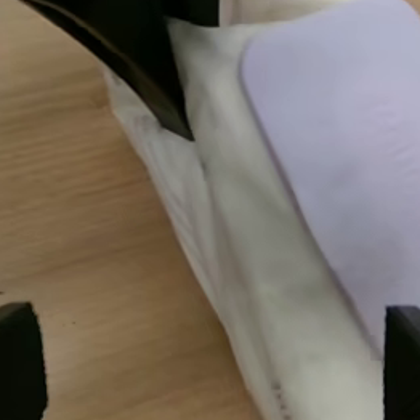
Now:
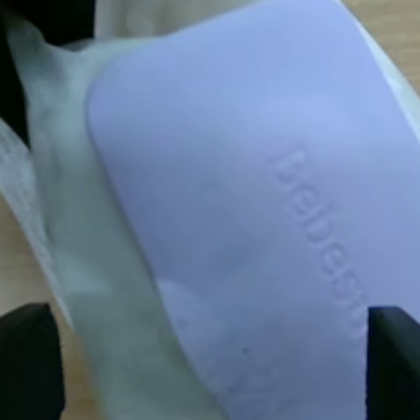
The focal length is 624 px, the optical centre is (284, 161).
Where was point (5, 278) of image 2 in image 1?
[132, 256]
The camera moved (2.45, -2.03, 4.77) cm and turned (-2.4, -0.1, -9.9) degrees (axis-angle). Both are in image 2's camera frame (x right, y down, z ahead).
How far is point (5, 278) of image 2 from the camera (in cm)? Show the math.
Match in image 1: (132, 256)
Lens distortion: small
Corrected for the turn = (132, 256) rotated by (2.4, 0.1, 9.9) degrees = (122, 202)
Shift in x = 122 − 5 = 117 px
Pixels from centre = 122 − 284 = -162 px
Depth = (focal length × move right − pixels from centre × move ahead) / shift = (624 × 2.45 − (-162) × 4.77) / 117 = (1528.8 − (-772.74)) / 117 = 2301.54 / 117 = 19.7 cm
